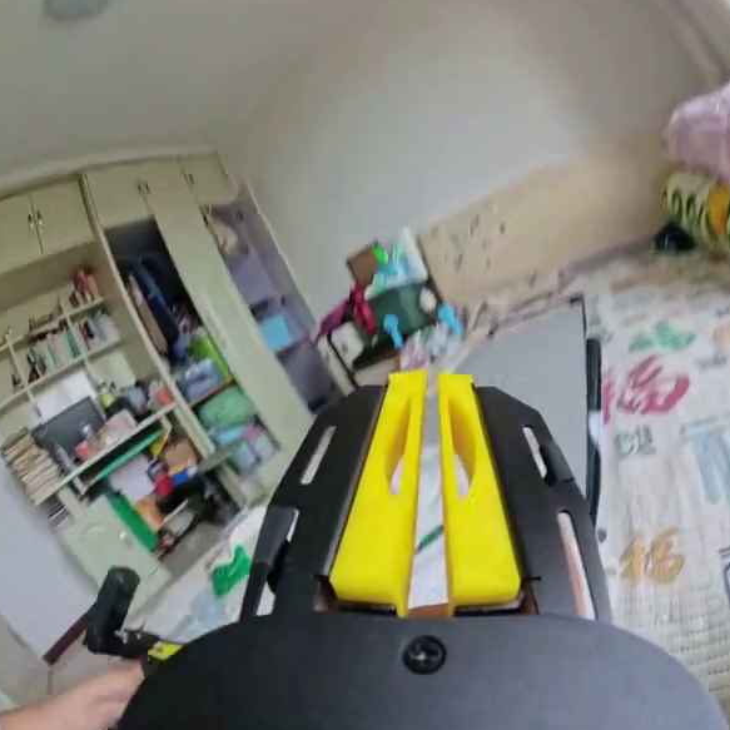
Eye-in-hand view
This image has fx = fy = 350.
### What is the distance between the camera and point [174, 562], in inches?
around 103.0 inches

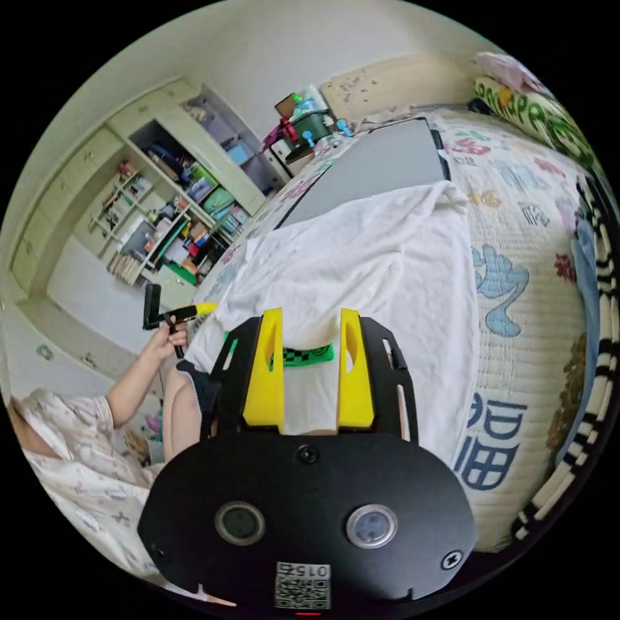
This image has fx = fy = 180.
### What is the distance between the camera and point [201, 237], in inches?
around 101.2 inches

